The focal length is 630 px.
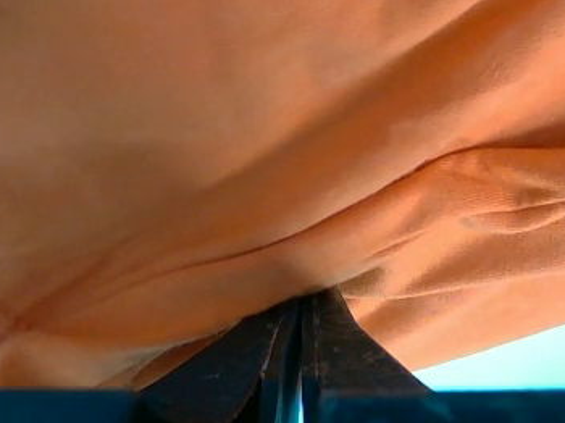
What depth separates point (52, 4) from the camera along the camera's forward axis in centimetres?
8.1

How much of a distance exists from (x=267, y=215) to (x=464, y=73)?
0.131ft

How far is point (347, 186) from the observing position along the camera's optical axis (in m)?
0.106

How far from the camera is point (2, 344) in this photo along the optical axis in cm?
12.5

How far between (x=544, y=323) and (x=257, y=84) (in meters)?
0.124

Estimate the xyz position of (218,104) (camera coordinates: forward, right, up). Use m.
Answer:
(0.094, -0.009, 0.016)

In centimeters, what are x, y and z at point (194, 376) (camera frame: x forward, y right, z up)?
(8.5, -1.2, -2.2)

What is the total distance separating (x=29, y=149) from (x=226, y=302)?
43 mm

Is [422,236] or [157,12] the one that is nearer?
[157,12]

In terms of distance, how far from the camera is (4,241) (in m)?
0.110

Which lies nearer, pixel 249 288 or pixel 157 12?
pixel 157 12

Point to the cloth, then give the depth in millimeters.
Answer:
[322, 60], 92 millimeters

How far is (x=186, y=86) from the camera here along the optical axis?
0.092 meters

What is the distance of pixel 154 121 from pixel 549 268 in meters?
0.089

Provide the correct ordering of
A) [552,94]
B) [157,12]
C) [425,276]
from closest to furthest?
[157,12], [552,94], [425,276]

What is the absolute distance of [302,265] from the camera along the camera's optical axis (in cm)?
11.6

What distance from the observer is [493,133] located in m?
0.110

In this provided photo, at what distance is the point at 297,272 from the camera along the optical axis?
11.7 cm
